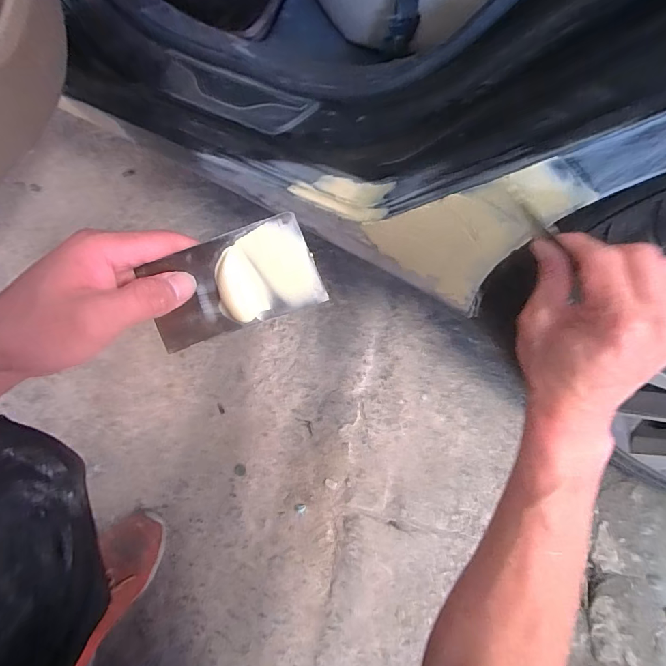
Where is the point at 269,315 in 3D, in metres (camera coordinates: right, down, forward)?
(-0.048, -0.013, 0.303)

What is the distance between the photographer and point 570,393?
271 millimetres

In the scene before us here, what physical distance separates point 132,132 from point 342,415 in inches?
23.09

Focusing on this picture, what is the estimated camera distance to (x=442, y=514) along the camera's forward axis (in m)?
0.658

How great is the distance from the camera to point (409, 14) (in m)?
0.461

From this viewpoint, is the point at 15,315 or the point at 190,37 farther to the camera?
the point at 190,37

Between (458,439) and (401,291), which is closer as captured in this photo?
(458,439)

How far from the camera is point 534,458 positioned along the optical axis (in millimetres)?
286

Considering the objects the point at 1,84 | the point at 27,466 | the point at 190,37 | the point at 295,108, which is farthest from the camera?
the point at 190,37

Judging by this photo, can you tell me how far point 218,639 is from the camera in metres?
0.600

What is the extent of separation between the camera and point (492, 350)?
76.9cm

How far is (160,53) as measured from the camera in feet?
2.037

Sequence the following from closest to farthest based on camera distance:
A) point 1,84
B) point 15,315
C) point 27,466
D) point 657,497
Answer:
point 15,315 → point 27,466 → point 1,84 → point 657,497

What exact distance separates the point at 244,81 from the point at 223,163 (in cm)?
11.8

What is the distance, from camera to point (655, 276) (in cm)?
25.5

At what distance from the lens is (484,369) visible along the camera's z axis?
751mm

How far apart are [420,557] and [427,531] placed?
0.040 metres

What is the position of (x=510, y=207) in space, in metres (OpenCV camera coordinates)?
(0.155, -0.109, 0.354)

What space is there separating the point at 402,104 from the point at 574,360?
36.0 centimetres

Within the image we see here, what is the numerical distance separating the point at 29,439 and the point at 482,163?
43.8 cm

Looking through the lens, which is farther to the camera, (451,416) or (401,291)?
(401,291)

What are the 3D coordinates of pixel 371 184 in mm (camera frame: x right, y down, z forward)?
(49, -189, 516)

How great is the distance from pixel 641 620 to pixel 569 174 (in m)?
0.676
